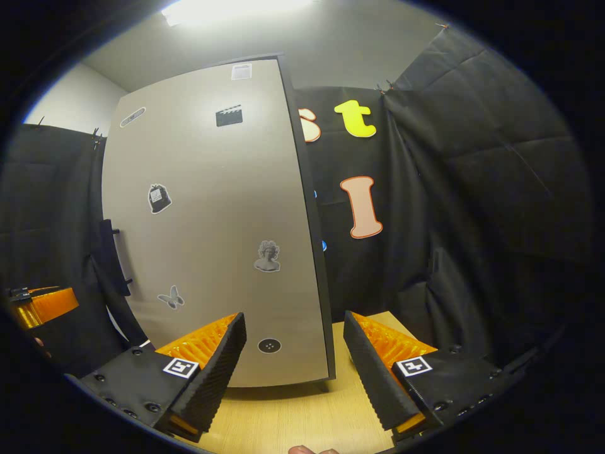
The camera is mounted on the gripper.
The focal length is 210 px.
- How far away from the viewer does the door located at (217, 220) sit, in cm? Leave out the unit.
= 26.1
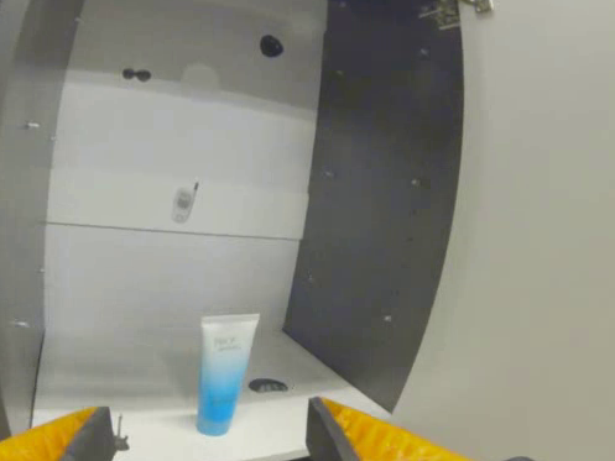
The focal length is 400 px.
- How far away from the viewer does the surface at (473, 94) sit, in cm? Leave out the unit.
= 34.2
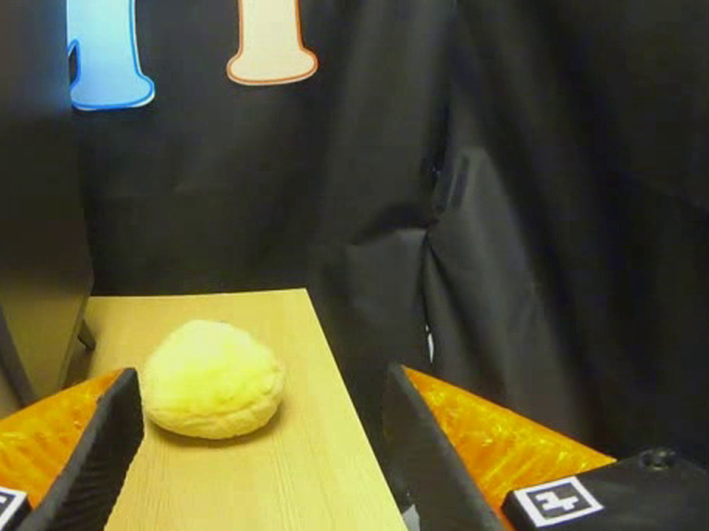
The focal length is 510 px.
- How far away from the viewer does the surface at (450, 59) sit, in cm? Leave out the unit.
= 66.0
